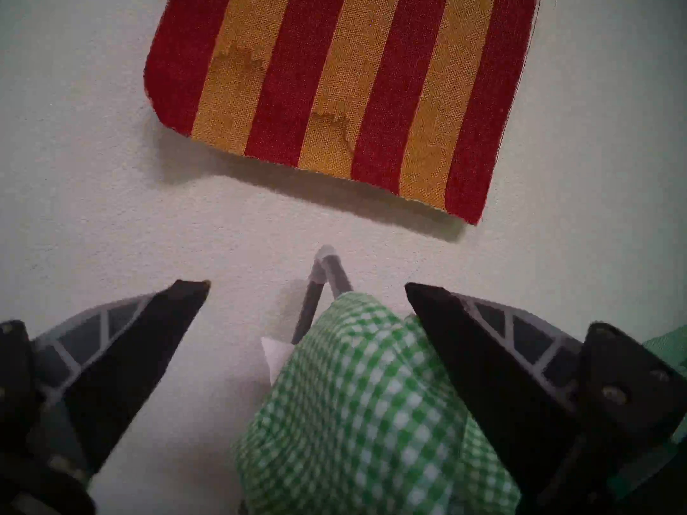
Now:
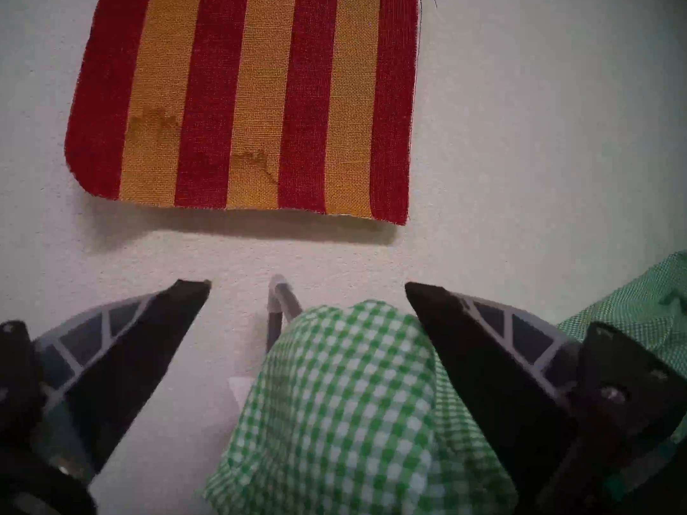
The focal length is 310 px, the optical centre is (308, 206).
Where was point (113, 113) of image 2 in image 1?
[199, 45]
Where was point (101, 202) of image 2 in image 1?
[171, 135]
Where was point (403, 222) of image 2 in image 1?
[475, 222]
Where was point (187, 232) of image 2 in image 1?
[250, 184]
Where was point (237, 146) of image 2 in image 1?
[319, 104]
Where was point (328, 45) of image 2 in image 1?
[435, 17]
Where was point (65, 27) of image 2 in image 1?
out of view
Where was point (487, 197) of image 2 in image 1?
[562, 215]
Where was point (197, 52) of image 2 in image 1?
out of view
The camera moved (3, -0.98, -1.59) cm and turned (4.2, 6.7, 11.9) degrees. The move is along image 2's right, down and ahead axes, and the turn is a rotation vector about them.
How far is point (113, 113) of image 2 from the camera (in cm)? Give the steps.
Same point in image 1: (199, 45)
Lens distortion: too large to triangulate
Estimated depth: about 26.3 cm
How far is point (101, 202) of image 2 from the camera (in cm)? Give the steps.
Same point in image 1: (171, 135)
Lens distortion: too large to triangulate
Estimated depth: about 28.4 cm
